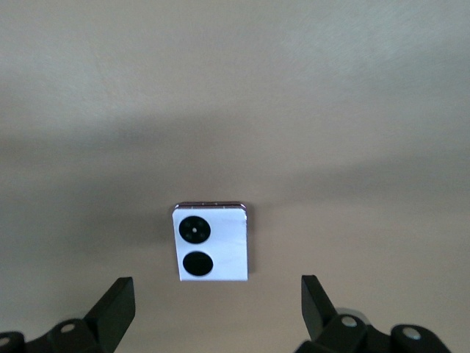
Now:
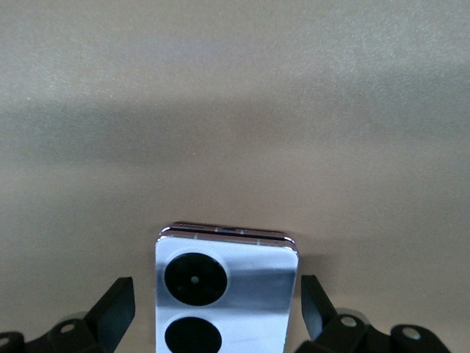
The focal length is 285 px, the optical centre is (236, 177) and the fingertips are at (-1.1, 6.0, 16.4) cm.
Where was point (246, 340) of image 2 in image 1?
[226, 262]
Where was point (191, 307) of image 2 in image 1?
[194, 245]
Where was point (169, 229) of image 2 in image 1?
[178, 206]
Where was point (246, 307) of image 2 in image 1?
[223, 242]
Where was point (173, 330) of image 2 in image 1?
[187, 259]
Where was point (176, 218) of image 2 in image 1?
[182, 200]
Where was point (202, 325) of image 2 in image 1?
[201, 255]
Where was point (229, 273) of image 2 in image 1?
[211, 225]
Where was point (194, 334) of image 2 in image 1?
[198, 260]
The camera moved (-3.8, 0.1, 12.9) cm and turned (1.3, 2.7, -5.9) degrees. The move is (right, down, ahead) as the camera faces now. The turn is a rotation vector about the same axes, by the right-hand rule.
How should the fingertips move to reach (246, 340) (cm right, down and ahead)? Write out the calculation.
In image 1: (226, 262)
Lens distortion: small
With the camera's turn undone = (226, 262) rotated by (-1.3, -2.7, 5.9) degrees = (203, 267)
Shift in y = 267 - 340 = -73 px
Pixels from centre = 267 - 177 = 90 px
Depth = (focal length × move down - pixels from centre × move ahead) / shift = (285 × 0.1 - 90 × 12.9) / (-73) = (28.5 - 1161) / (-73) = -1132.5 / (-73) = 15.5 cm
Right of the camera = (x - centre x) × depth / focal length = (246 - 236) × 15.5 / 285 = 0.5 cm
Down from the camera = (y - centre y) × depth / focal length = (340 - 177) × 15.5 / 285 = 8.9 cm
From the fingertips = (right, down, depth) - fingertips = (0.5, 8.9, 15.5) - (-1.1, 6.0, 16.4) = (1.6, 2.9, -0.9) cm
Would the fingertips close on that exact spot? no
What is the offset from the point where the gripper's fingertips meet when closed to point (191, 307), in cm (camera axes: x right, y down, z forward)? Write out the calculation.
In image 1: (194, 245)
Lens distortion: small
With the camera's turn undone = (194, 245) rotated by (-1.3, -2.7, 5.9) degrees = (173, 247)
Shift in y = 247 - 307 = -60 px
Pixels from centre = 247 - 177 = 70 px
Depth = (focal length × move down - pixels from centre × move ahead) / shift = (285 × 0.1 - 70 × 12.9) / (-60) = (28.5 - 903) / (-60) = -874.5 / (-60) = 14.6 cm
Right of the camera = (x - centre x) × depth / focal length = (191 - 236) × 14.6 / 285 = -2.3 cm
Down from the camera = (y - centre y) × depth / focal length = (307 - 177) × 14.6 / 285 = 6.7 cm
From the fingertips = (right, down, depth) - fingertips = (-2.3, 6.7, 14.6) - (-1.1, 6.0, 16.4) = (-1.2, 0.7, -1.8) cm
Would the fingertips close on that exact spot? yes
